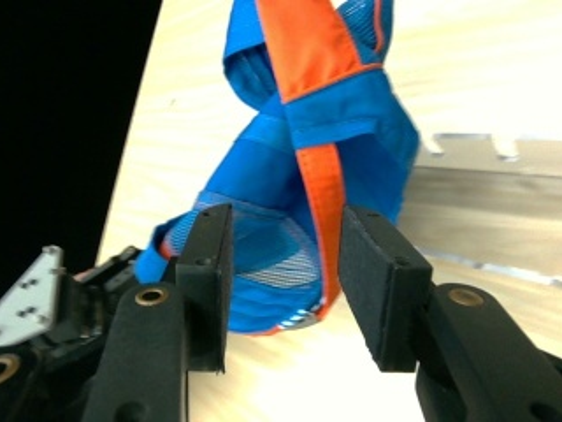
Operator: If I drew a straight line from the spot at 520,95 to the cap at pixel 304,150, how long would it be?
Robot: ~0.187 m
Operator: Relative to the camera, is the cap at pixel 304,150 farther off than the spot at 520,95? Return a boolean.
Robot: false
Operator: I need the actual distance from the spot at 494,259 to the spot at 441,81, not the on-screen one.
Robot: ~0.131 m
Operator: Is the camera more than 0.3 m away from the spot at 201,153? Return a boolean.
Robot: true
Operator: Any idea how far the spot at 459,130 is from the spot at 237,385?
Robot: ~0.292 m
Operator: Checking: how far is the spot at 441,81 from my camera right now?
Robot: ~0.286 m
